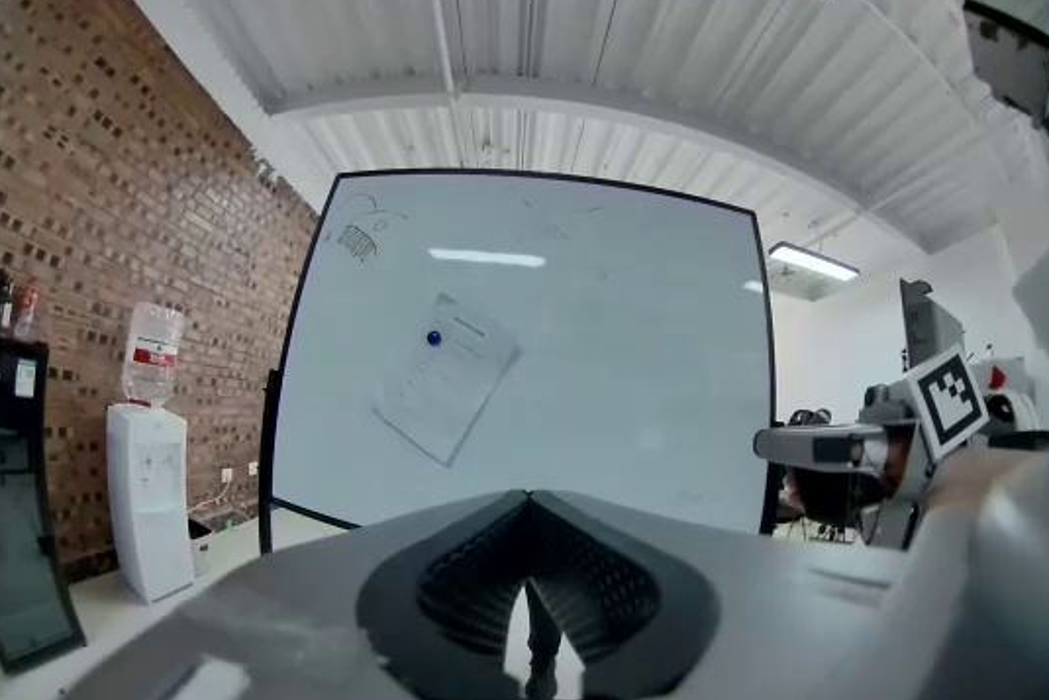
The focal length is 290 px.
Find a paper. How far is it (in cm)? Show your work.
Pixel: (446, 377)
Edges: (404, 436), (479, 315)
Size in pixels = √((479 − 404)² + (436 − 315)²) = 142 px
Physical size ≈ 29.8 cm
Depth = focal length × physical size ÷ size in pixels = 290 × 29.8 ÷ 142 = 60.9 cm
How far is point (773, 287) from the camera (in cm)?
285.9
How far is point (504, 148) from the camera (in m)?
1.791
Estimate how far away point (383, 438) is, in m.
0.574
